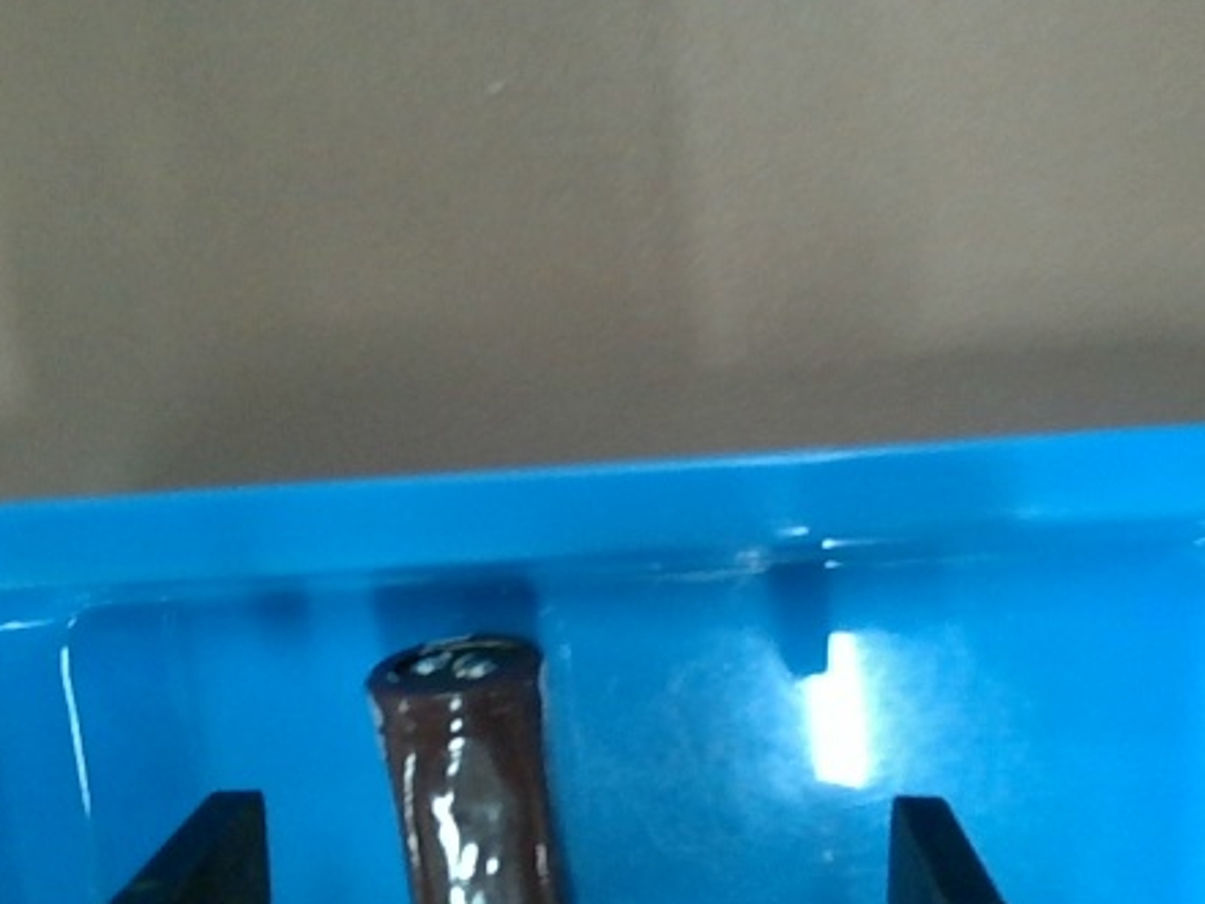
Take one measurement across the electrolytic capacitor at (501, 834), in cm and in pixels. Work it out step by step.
Actual size ≈ 2.5 cm
Edge pixels: (405, 852), (556, 825)
Size in the image = √((556 − 405)² + (852 − 825)²) = 153 px
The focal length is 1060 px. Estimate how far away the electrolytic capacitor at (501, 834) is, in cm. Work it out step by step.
Distance from the camera = focal length × actual size ÷ size in the image = 1060 × 2.5 ÷ 153 = 17.3 cm
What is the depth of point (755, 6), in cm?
17.8
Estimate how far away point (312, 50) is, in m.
0.181
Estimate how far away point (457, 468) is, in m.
0.191
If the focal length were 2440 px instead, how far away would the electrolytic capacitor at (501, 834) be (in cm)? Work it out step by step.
Distance from the camera = focal length × actual size ÷ size in the image = 2440 × 2.5 ÷ 153 = 39.9 cm
